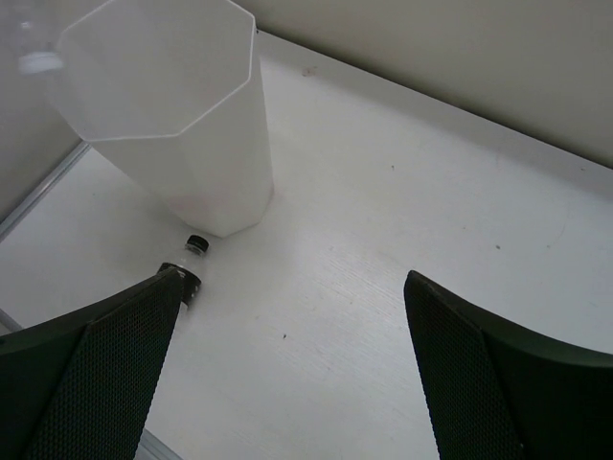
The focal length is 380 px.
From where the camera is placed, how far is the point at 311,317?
1.782 ft

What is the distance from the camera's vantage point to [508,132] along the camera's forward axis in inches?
25.10

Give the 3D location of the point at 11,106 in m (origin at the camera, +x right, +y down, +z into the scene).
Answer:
(-0.492, -0.214, 0.617)

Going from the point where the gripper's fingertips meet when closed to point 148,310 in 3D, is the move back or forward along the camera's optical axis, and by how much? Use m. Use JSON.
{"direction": "back", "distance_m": 0.028}

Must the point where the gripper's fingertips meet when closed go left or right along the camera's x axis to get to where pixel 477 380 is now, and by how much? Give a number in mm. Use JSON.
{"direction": "right", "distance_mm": 45}

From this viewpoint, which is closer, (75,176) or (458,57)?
(458,57)

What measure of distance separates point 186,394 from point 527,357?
0.532 metres

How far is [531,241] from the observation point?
0.562m

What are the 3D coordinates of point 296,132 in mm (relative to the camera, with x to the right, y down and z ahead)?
(-19, -185, 674)

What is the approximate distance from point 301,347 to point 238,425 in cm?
13.1

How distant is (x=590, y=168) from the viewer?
1.971ft

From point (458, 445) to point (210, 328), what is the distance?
19.48 inches

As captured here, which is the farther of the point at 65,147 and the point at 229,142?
the point at 65,147

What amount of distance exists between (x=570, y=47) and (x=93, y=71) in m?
0.595

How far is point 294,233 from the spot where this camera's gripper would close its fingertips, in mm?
449

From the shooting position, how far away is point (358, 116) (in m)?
0.675

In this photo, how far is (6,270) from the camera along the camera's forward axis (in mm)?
611

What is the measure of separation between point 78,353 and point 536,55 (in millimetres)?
633

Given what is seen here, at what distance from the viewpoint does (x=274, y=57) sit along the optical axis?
0.749m

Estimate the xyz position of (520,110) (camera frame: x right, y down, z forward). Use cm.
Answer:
(35.0, -20.5, 60.8)

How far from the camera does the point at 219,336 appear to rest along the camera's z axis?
54.3cm

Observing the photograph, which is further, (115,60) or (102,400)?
(115,60)

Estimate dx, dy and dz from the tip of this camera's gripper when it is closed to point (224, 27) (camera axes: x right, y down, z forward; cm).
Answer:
(-8.8, -25.5, 27.5)

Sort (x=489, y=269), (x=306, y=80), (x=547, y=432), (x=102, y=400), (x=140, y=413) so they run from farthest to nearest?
(x=306, y=80)
(x=489, y=269)
(x=140, y=413)
(x=102, y=400)
(x=547, y=432)

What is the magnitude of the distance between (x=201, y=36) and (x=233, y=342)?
0.405m

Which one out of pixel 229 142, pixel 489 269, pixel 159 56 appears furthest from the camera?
pixel 489 269

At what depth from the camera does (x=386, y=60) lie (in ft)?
2.223
